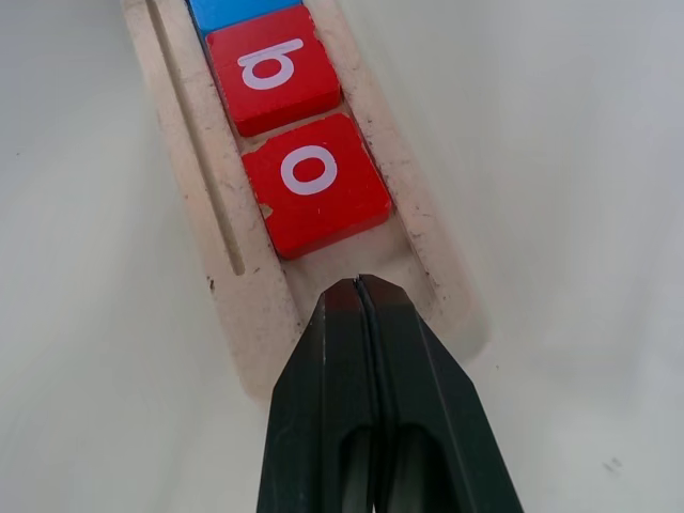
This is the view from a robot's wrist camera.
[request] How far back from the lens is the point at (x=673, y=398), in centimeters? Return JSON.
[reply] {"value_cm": 9.9}
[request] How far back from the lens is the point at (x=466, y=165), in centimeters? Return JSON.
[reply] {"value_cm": 11.5}
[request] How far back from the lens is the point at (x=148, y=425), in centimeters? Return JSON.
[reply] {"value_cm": 10.1}
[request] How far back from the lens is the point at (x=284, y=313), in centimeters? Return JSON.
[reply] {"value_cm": 9.7}
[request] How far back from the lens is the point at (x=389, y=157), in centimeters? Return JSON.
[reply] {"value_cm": 10.8}
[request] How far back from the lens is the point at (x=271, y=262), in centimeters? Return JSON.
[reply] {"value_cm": 10.0}
